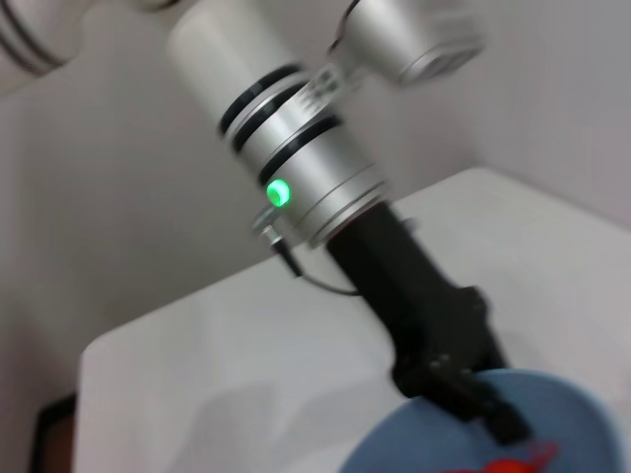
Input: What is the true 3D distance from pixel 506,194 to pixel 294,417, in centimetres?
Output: 39.9 cm
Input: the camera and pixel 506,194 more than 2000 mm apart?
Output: nope
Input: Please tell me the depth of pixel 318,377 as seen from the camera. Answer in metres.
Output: 0.557 m
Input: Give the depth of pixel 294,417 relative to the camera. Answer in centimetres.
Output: 52.4 cm
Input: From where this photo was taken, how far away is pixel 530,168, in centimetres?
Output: 74.7 cm
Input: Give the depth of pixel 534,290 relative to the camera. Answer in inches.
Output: 22.5 in
